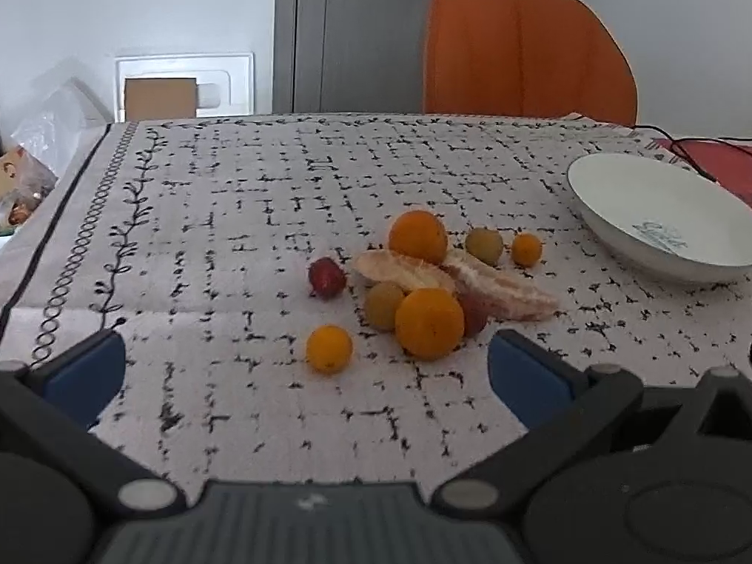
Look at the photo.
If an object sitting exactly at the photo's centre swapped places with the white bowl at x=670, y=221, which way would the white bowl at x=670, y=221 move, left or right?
left
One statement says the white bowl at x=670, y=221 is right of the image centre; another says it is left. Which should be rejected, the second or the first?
the second
